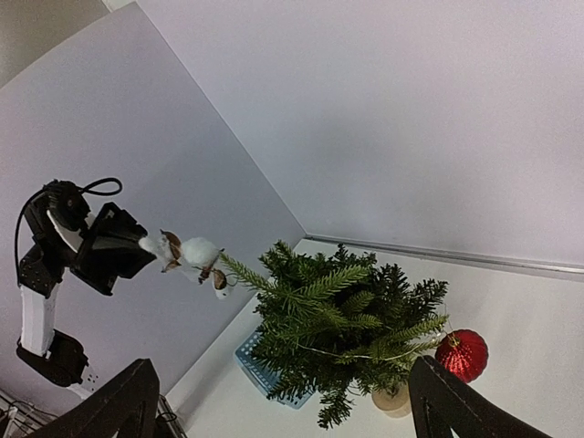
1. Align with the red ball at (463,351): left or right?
right
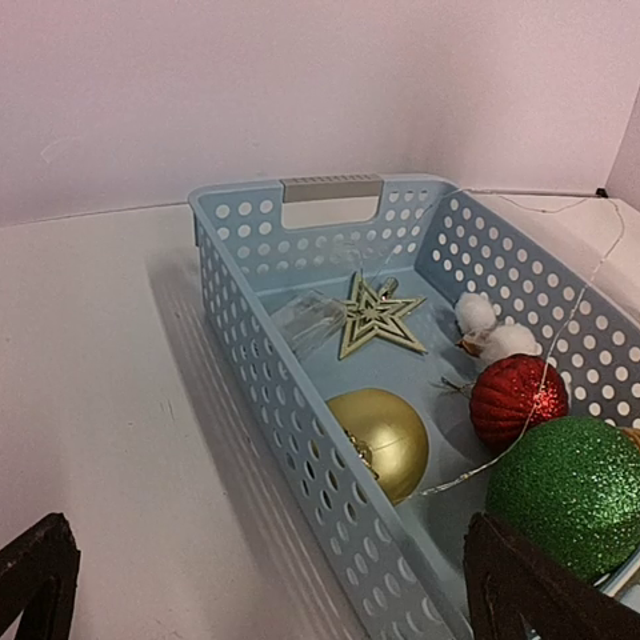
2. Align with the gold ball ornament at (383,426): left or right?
right
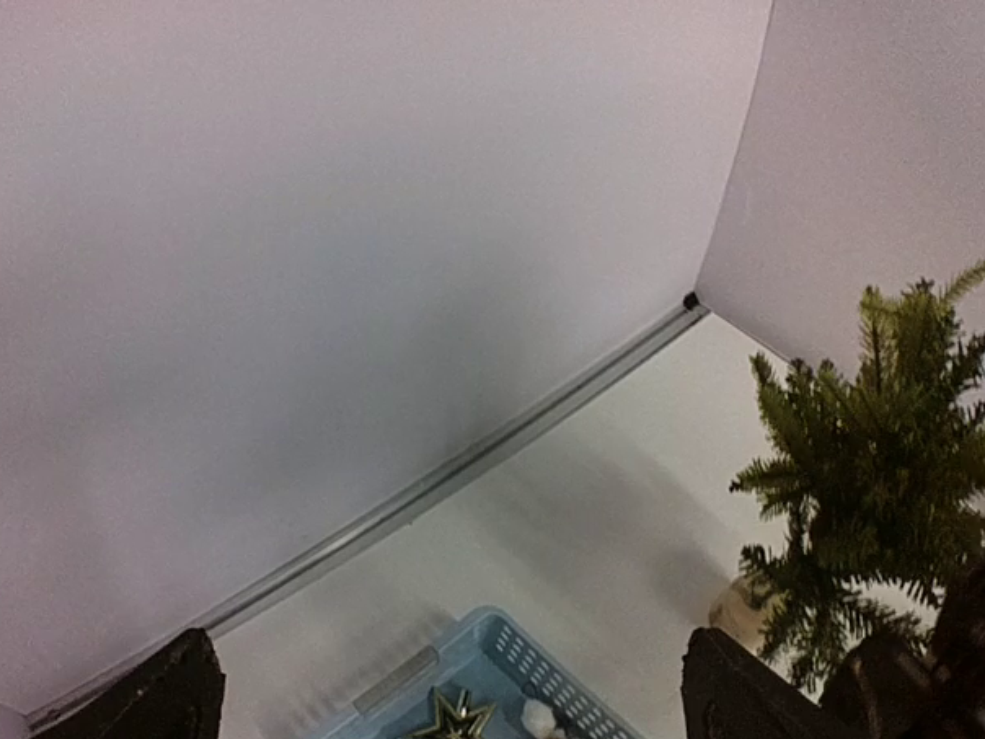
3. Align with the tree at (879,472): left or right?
right
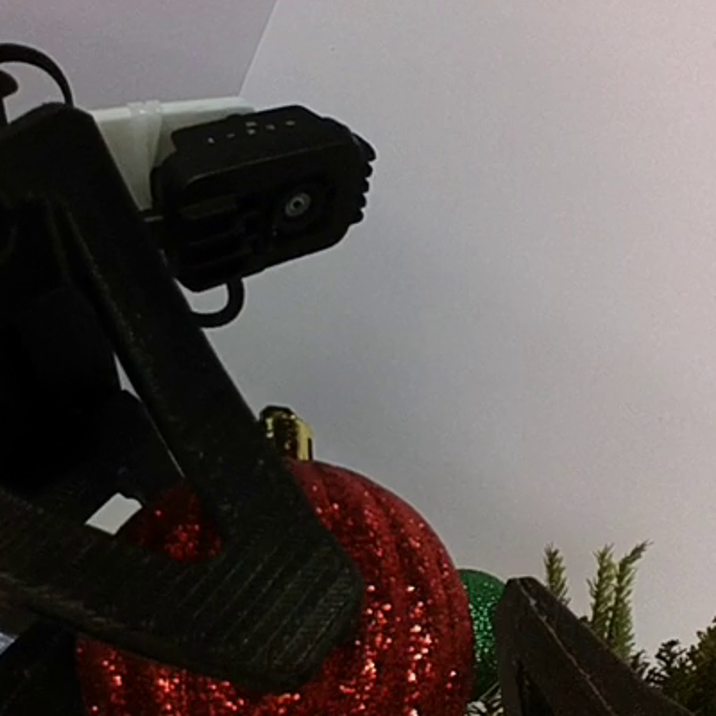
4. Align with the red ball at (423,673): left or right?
right
